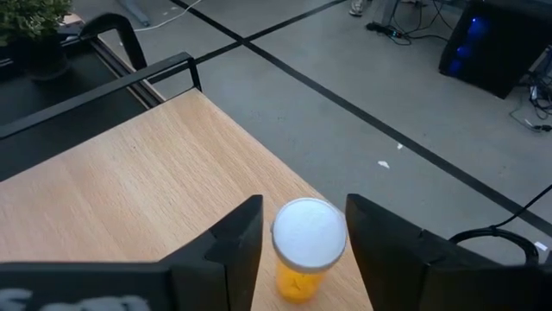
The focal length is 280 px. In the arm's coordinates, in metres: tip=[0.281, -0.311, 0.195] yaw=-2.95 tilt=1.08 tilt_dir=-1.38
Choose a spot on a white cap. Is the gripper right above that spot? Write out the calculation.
White cap: at (309, 227)
Where the gripper would land: (304, 204)
Offset right in the image: about 0.001 m
Offset up in the image: about -0.012 m
Image right, in the arm's axes = (cos(yaw), sin(yaw)) = (cos(-2.95), sin(-2.95)) = (-0.982, -0.190)
Image up, in the arm's axes = (-sin(yaw), cos(yaw)) = (0.190, -0.982)
Move = offset right * image right + offset up * image up = 0.001 * (-0.982, -0.190) + (-0.012) * (0.190, -0.982) = (-0.003, 0.012) m
Goal = tip + move = (0.281, -0.311) + (-0.003, 0.012) = (0.278, -0.299) m
Length of the move = sqrt((-0.003)^2 + 0.012^2) = 0.012 m
Lined up (within 0.02 m)? 0.012 < 0.02, so yes
